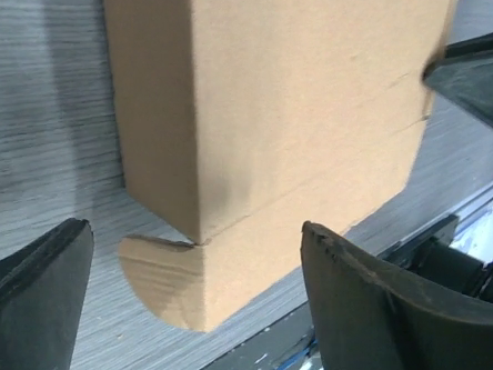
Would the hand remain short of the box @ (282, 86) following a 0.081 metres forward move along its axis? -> no
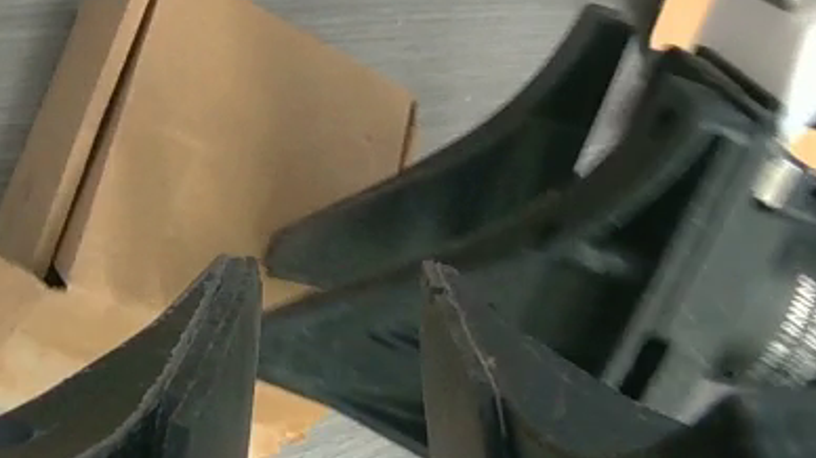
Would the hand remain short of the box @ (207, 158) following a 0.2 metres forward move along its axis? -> no
